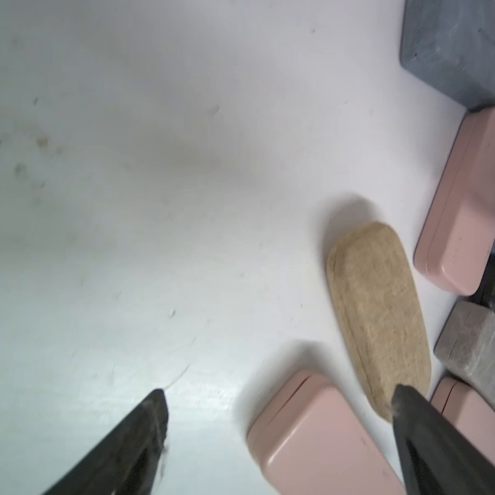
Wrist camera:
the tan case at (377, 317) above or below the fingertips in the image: above
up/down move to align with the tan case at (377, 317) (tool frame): down 4.7 centimetres
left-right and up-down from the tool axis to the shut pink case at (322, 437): right 2.5 centimetres / down 10.4 centimetres
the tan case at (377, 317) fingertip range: 12.4 centimetres
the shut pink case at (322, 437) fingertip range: 11.8 centimetres
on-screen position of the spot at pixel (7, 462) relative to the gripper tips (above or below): below
